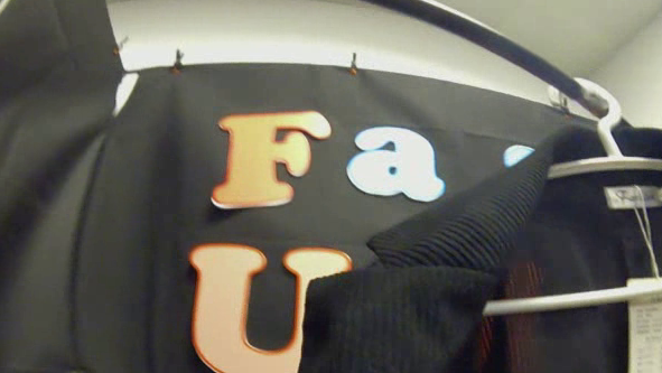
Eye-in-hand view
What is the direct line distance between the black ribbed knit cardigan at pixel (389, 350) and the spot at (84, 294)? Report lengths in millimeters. 762
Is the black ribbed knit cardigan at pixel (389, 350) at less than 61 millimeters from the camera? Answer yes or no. No.
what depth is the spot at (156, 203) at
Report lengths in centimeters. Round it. 79
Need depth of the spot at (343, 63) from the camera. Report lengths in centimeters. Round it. 123
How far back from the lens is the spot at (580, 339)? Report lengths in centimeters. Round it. 14
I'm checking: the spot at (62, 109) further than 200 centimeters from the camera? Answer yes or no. No.
